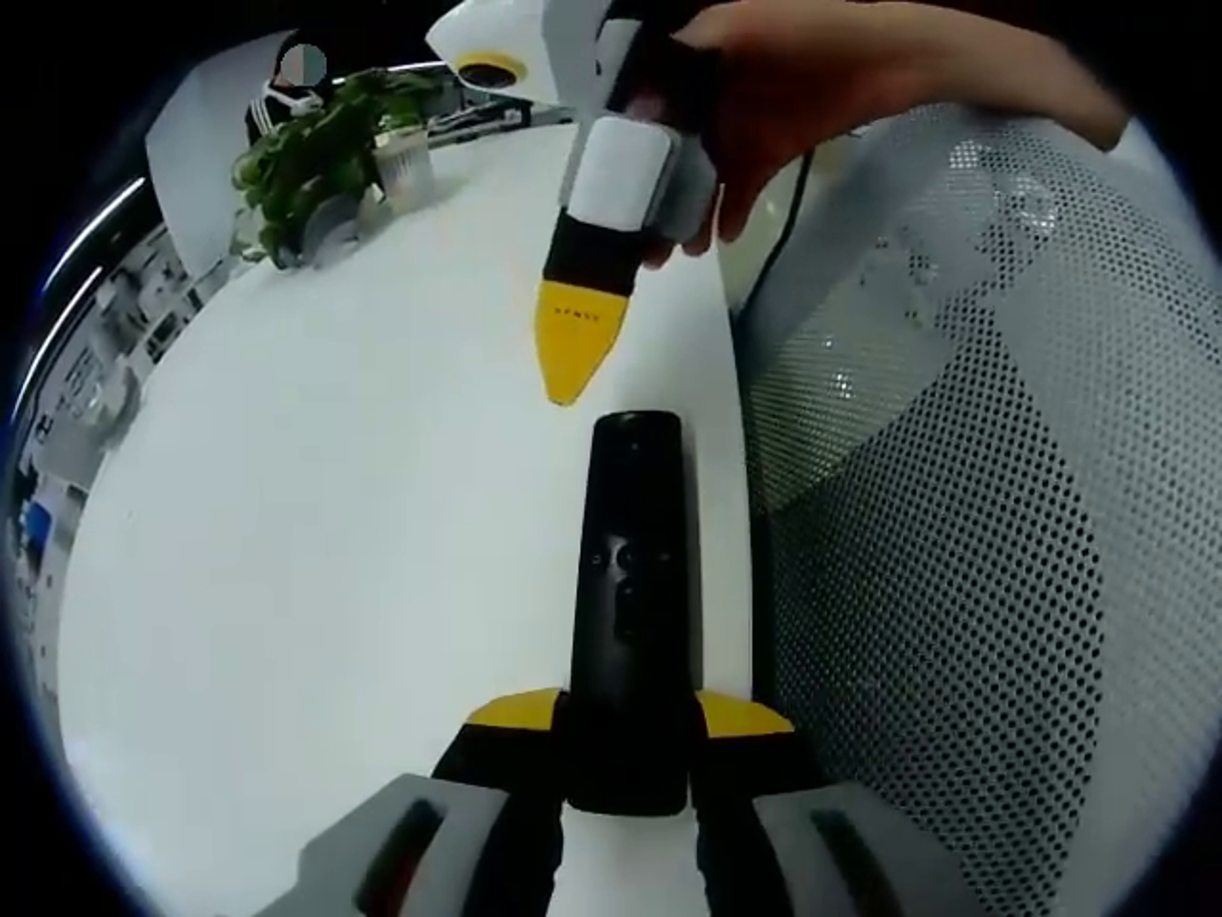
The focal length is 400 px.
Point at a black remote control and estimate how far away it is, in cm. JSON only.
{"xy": [631, 715], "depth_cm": 10.2}
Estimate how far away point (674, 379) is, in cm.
20.2
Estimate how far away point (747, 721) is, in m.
0.084
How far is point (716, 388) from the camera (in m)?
0.198
